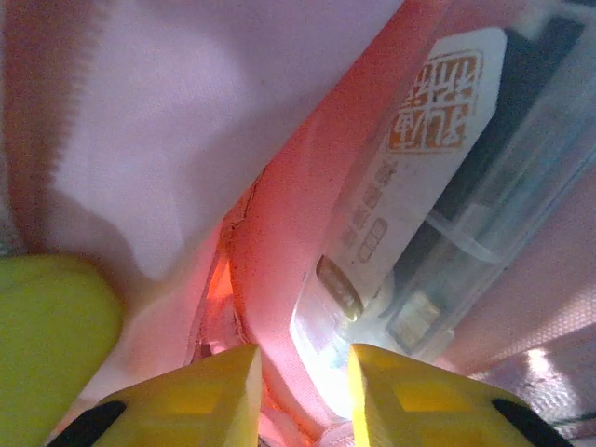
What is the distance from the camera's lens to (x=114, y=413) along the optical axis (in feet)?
0.199

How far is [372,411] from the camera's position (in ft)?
0.218

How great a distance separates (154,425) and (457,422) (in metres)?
0.049

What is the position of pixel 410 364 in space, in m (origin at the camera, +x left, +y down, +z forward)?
(-0.023, 0.029, 0.077)

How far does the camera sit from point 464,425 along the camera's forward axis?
0.058 m

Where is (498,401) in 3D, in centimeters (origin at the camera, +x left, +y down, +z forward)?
(-3.4, 3.0, 6.2)

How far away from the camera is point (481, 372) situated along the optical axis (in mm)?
106

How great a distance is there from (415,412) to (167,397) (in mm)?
45

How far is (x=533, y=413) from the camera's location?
5.9cm

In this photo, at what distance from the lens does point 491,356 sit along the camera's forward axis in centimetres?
10.4

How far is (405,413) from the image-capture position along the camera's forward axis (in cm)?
6.0

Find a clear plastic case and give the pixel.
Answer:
(467, 251)

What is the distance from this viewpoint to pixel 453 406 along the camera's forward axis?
65mm
